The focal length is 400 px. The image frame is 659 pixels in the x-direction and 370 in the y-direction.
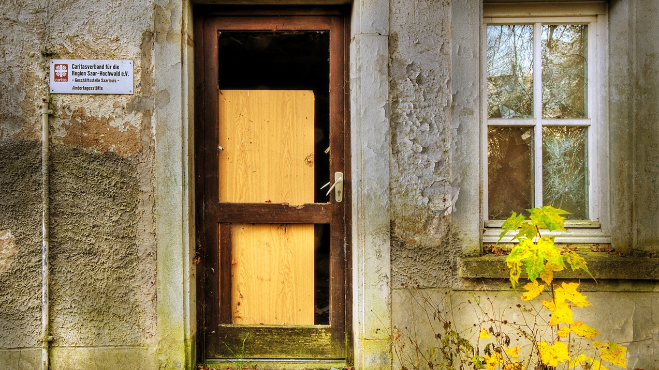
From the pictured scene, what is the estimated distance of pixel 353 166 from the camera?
114 inches

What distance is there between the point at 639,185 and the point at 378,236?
6.04ft

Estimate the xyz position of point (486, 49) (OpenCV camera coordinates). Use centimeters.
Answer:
(115, -99, 293)

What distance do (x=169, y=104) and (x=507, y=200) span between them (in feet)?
8.32

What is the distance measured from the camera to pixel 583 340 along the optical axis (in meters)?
2.79

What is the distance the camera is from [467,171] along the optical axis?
2.78m

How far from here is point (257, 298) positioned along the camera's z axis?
121 inches

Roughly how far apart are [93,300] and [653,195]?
3.95 metres

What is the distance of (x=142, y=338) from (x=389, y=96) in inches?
94.5

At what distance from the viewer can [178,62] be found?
2791 millimetres

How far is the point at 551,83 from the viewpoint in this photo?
2997 mm

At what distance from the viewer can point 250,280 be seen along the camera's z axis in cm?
306

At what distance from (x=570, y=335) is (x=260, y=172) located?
2.53 meters

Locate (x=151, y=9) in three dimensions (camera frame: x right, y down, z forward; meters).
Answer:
(-1.23, -1.22, 2.79)

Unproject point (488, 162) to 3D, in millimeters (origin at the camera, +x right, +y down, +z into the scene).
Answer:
(1188, -172, 2990)

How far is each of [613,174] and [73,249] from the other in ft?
12.6

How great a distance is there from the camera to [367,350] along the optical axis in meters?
2.79

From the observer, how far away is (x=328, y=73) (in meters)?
3.05
